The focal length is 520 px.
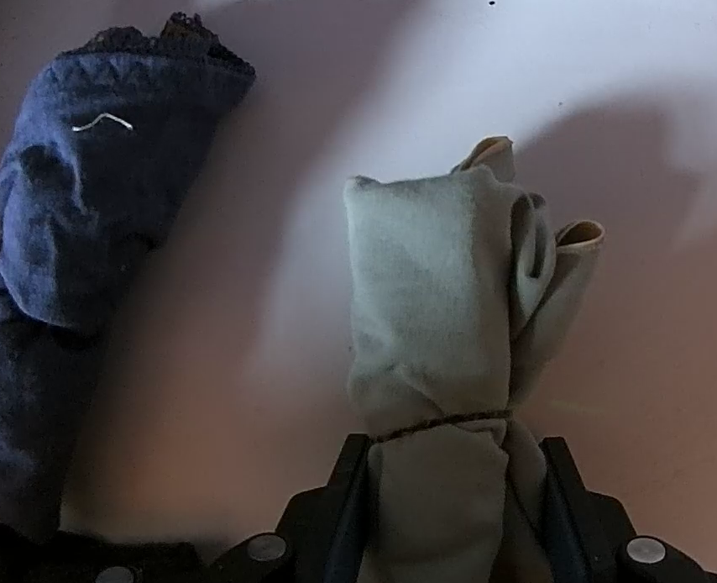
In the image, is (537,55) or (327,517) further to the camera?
(537,55)

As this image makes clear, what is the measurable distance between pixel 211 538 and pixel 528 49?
21.0 cm

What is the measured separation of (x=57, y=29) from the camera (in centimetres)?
20.1

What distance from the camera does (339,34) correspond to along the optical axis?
0.177m

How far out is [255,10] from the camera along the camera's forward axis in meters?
0.184

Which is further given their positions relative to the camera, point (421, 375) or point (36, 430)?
point (36, 430)

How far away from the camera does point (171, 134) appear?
0.514ft

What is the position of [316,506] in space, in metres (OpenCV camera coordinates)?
(-0.009, 0.041, 0.095)

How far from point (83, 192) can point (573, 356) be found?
16.2 centimetres

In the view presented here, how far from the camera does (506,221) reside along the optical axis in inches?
3.96

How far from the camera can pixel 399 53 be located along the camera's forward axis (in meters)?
0.173

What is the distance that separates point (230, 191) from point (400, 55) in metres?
0.077

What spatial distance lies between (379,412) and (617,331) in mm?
93

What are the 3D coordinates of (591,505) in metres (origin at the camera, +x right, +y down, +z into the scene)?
(0.043, 0.041, 0.085)

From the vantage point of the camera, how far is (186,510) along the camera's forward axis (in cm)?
16.8

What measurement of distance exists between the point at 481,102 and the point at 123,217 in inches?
4.89

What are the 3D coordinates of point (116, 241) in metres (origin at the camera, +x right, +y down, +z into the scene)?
(-0.078, -0.016, 0.153)

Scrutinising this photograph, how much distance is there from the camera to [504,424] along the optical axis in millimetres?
102

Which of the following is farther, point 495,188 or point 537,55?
point 537,55

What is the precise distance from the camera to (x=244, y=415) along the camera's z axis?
0.552ft

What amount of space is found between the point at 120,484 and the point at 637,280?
0.659 ft
